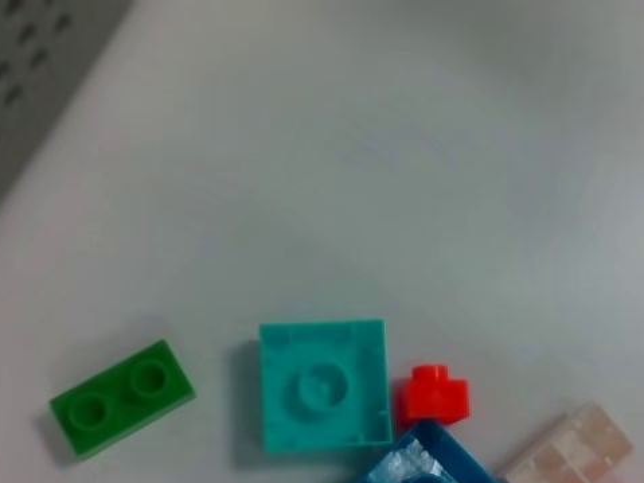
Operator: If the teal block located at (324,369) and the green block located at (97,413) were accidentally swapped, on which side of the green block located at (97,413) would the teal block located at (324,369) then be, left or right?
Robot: left
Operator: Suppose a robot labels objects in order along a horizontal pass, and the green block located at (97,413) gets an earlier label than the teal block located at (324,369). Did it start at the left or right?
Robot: left
